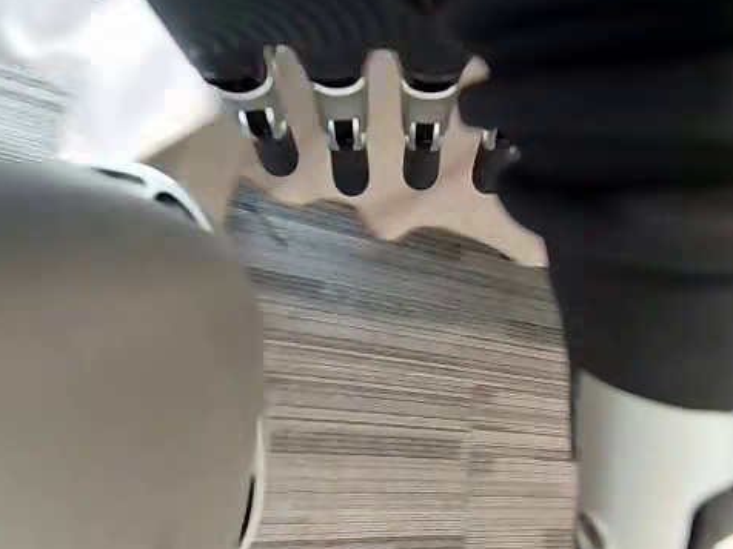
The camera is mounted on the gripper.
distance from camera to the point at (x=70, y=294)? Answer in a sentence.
The distance between the lens and the point at (x=70, y=294) is 88mm.
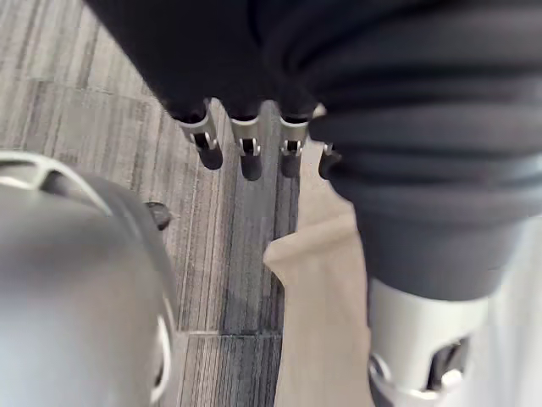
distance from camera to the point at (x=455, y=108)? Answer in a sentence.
The distance between the lens and the point at (x=455, y=108) is 41mm.
